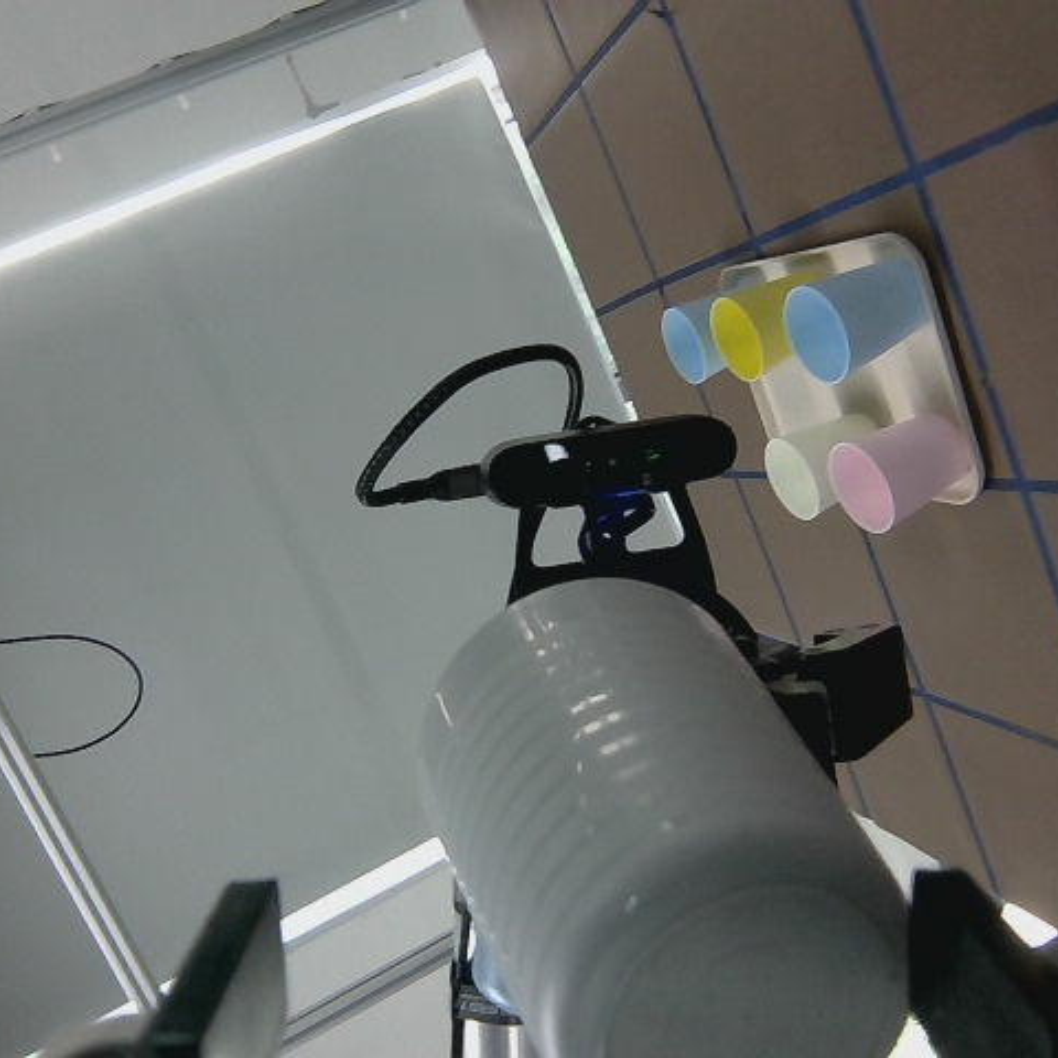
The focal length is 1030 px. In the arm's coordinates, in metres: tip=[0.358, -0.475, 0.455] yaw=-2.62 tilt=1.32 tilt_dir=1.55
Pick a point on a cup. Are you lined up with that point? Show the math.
Cup: at (664, 862)
Spot straight below the gripper: (589, 898)
Error right in the image ≈ 0.002 m
Error up in the image ≈ 0.017 m
Image right, in the arm's axes = (cos(yaw), sin(yaw)) = (cos(-2.62), sin(-2.62)) = (-0.867, -0.498)
Image up, in the arm's axes = (-sin(yaw), cos(yaw)) = (0.498, -0.867)
Move = error right × image right + error up × image up = 0.002 × (-0.867, -0.498) + 0.017 × (0.498, -0.867) = (0.007, -0.016) m
Target = tip + move = (0.358, -0.475) + (0.007, -0.016) = (0.365, -0.491) m
Distance to move = √(0.007² + (-0.016)²) = 0.017 m
Lined up (within 0.02 m)? 0.017 < 0.02, so yes
